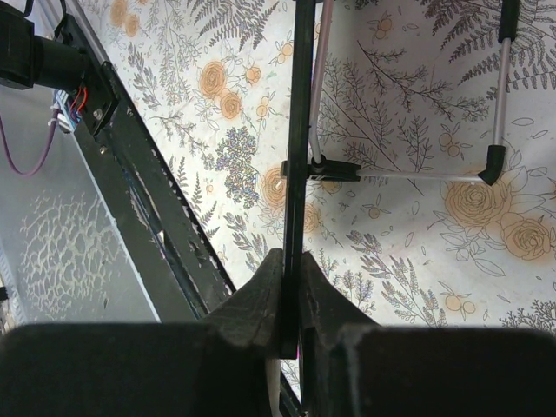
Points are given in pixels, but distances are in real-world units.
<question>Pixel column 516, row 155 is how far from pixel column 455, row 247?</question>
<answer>7.4 cm</answer>
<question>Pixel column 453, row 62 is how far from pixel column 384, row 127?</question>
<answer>6.6 cm</answer>
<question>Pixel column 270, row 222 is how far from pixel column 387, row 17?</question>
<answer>20.2 cm</answer>
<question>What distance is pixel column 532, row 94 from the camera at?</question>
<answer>23.8 cm</answer>
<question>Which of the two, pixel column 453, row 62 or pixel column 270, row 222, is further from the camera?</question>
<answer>pixel column 270, row 222</answer>
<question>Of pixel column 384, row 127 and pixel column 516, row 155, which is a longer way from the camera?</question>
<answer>pixel column 384, row 127</answer>
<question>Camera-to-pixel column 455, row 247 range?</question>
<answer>26.6 cm</answer>
